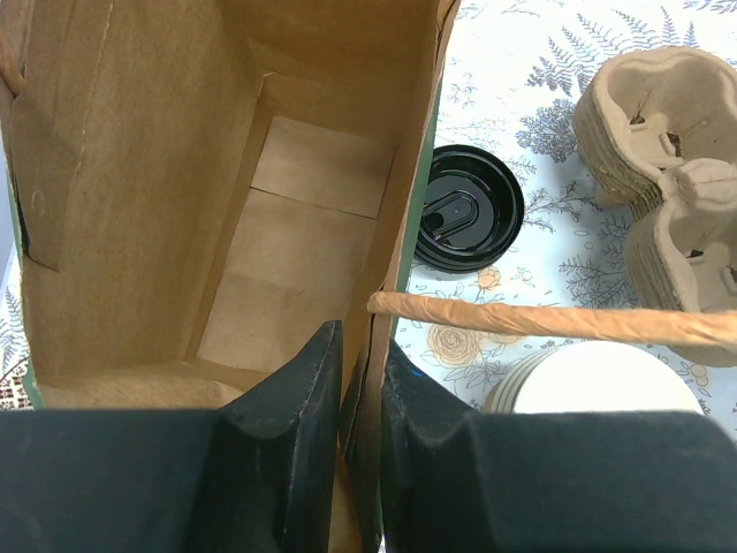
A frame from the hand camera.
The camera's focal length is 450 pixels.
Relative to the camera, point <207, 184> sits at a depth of 0.255 metres.
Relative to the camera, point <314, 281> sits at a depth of 0.315 metres.
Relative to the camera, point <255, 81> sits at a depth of 0.278 metres.
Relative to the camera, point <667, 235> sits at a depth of 0.278 metres.
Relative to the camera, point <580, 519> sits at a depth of 0.029 metres.
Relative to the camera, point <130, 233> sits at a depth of 0.191 metres.
